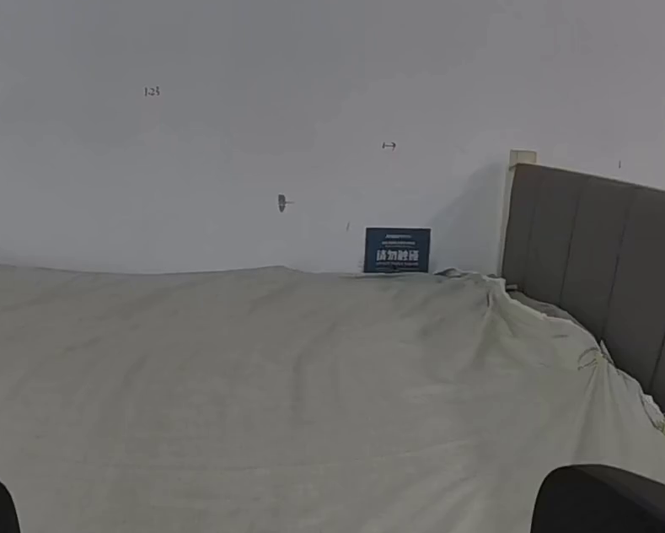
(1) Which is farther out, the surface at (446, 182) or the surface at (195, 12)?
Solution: The surface at (446, 182).
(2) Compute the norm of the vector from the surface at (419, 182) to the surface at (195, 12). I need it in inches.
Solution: 28.5 inches.
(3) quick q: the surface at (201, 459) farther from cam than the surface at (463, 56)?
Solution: Nope.
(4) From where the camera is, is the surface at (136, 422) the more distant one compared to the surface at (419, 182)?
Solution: Nope.
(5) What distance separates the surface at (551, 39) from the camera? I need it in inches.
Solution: 45.7 inches.
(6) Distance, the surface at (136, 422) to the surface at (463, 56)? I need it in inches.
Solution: 44.4 inches.
